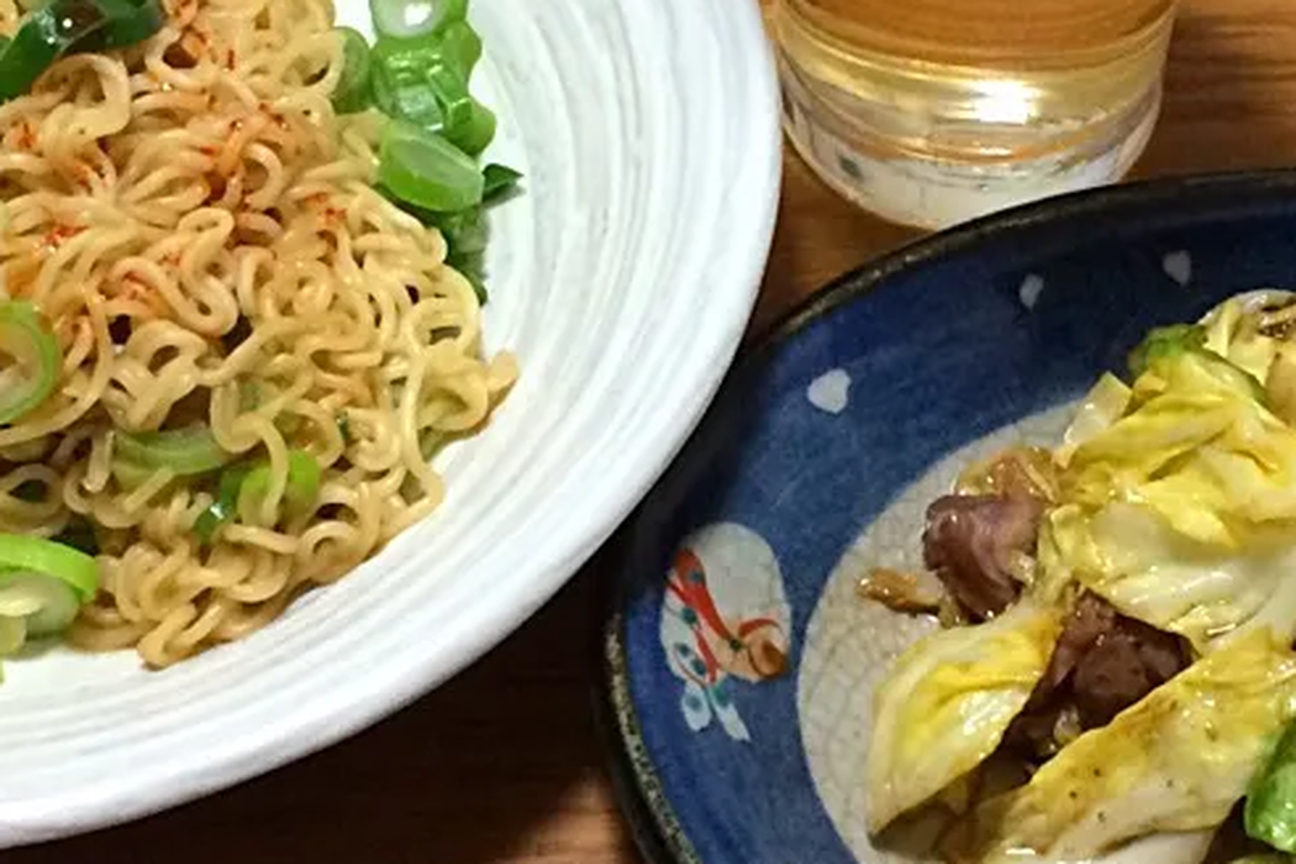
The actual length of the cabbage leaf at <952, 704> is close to 3.8 cm.
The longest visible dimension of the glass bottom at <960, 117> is 5.9 cm.
